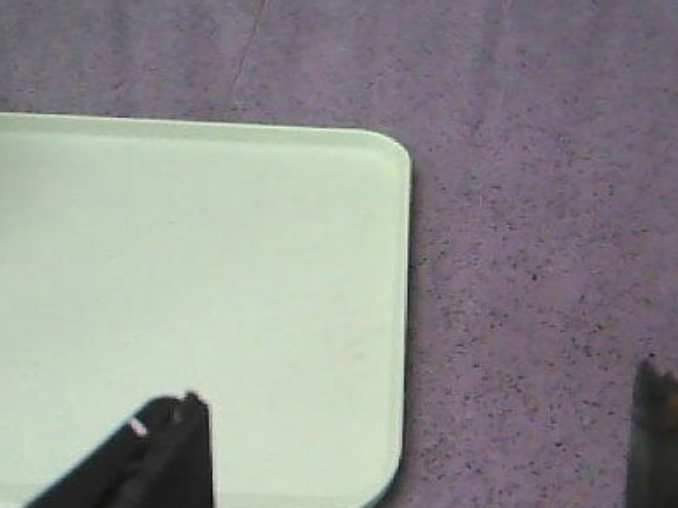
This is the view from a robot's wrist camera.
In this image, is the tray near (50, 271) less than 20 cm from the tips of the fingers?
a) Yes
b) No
b)
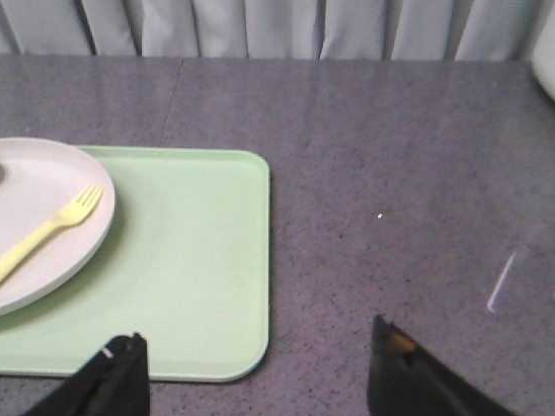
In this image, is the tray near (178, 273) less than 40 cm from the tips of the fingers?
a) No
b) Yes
b)
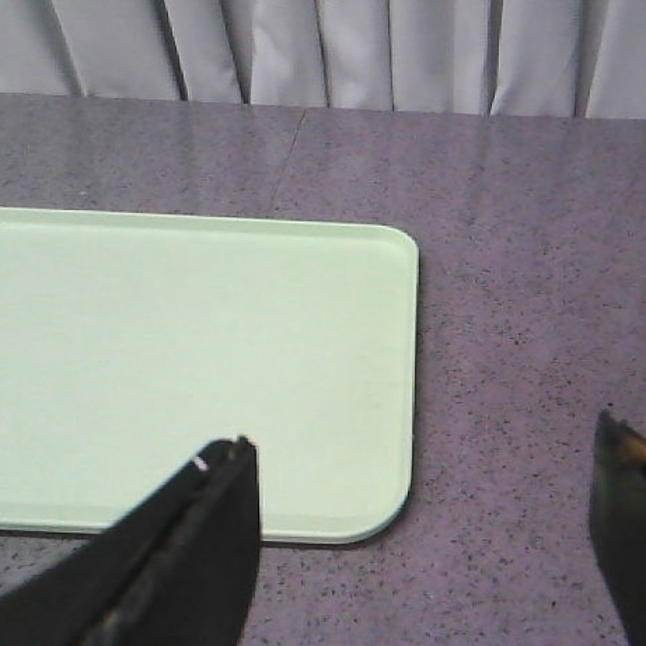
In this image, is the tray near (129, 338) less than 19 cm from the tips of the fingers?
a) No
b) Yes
a)
